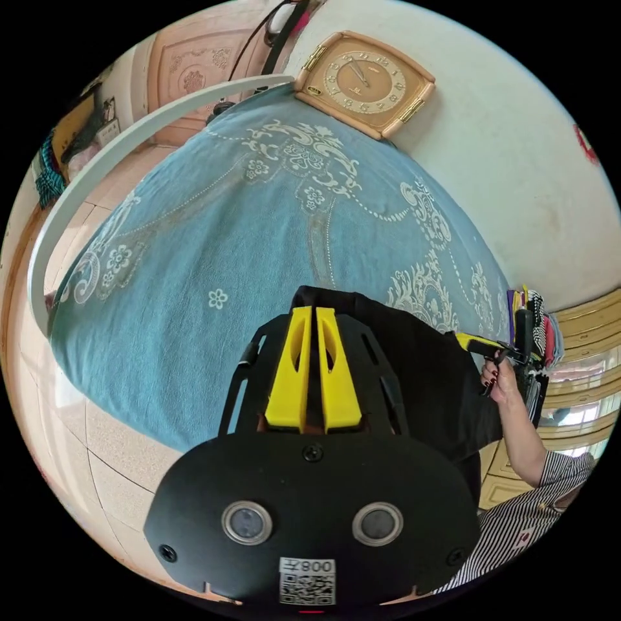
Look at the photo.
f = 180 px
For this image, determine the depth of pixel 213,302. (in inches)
About 6.7 in.
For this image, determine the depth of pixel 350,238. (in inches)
About 10.1 in.
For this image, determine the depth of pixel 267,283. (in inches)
About 7.7 in.
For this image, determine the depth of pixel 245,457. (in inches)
About 1.8 in.
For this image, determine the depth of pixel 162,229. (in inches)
About 6.1 in.
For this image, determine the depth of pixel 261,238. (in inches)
About 7.9 in.
